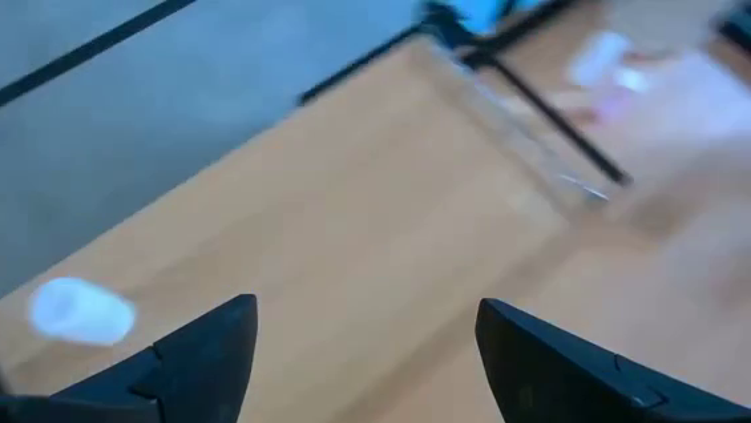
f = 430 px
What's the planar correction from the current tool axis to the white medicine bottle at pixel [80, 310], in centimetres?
Left 14.6 cm / down 5.8 cm.

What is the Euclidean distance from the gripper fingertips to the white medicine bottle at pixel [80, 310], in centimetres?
Approximately 19.1 cm.

